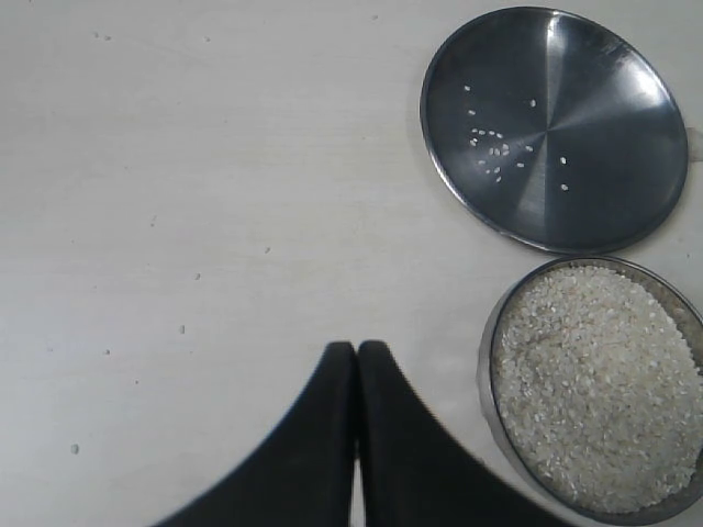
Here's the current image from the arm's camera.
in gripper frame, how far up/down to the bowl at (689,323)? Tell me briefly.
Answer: The gripper should go 3.4 in down.
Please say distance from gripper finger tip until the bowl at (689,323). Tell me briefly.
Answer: The bowl at (689,323) sits 11.0 in from the gripper's fingertips.
